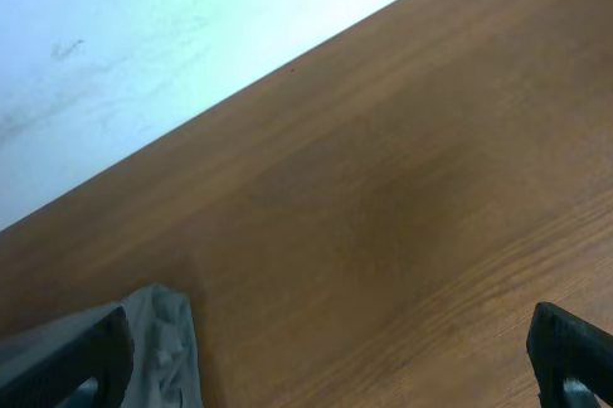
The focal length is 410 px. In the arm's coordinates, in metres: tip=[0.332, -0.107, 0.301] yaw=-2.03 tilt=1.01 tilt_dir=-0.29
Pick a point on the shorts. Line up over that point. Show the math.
Shorts: pixel (163, 334)
Going straight down, the gripper lands at: (425, 396)
Gap right in the image ≈ -0.244 m
Gap up in the image ≈ 0.053 m
Image right, in the arm's axes = (cos(yaw), sin(yaw)) = (cos(-2.03), sin(-2.03)) = (-0.443, -0.896)
Image up, in the arm's axes = (-sin(yaw), cos(yaw)) = (0.896, -0.443)
Move = gap right * image right + gap up * image up = -0.244 * (-0.443, -0.896) + 0.053 * (0.896, -0.443) = (0.156, 0.195) m
New position = tip + move = (0.332, -0.107) + (0.156, 0.195) = (0.488, 0.088) m
Distance to move = sqrt(0.156^2 + 0.195^2) = 0.250 m
Lined up before moving (within 0.02 m)? 0.250 >= 0.02, so no
